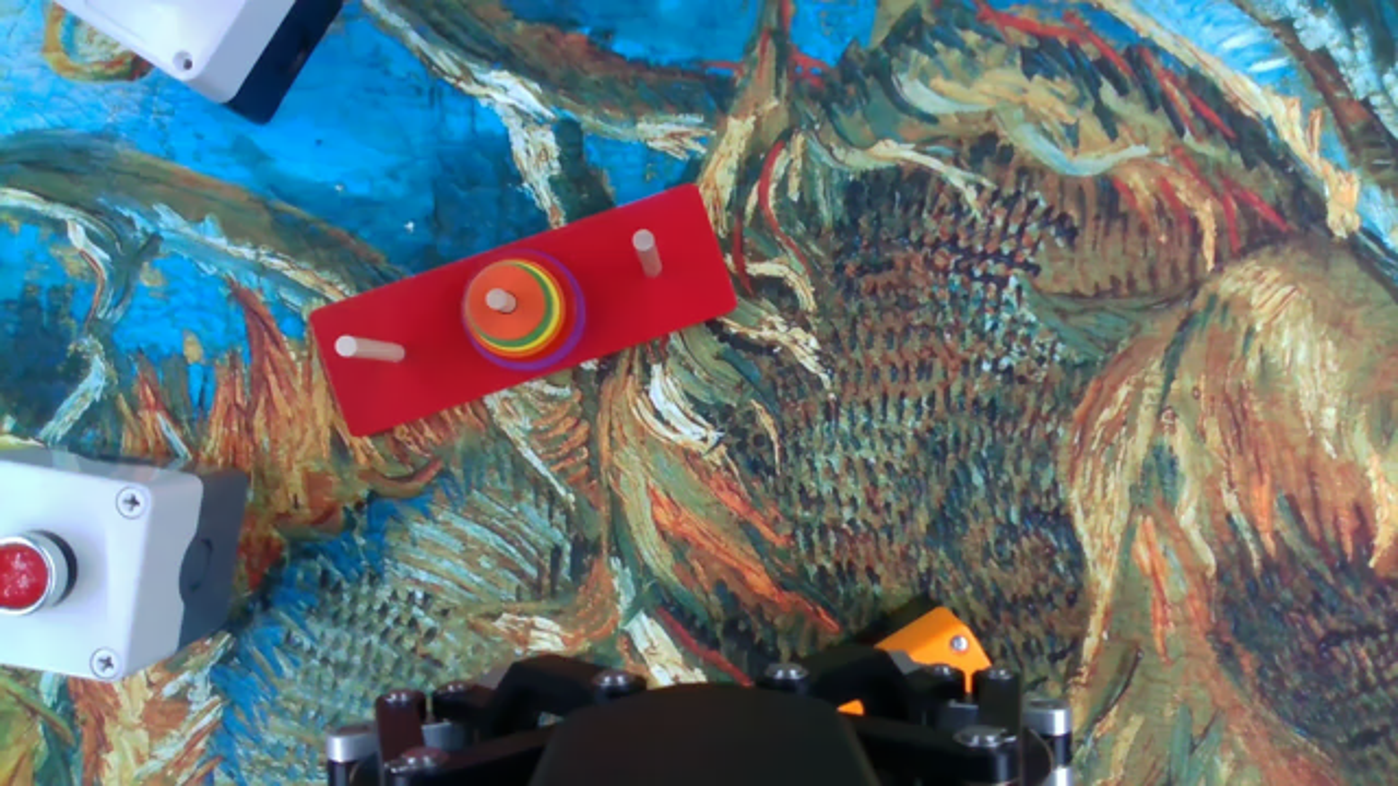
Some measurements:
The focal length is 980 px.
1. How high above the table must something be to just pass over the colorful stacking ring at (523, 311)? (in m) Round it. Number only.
0.07
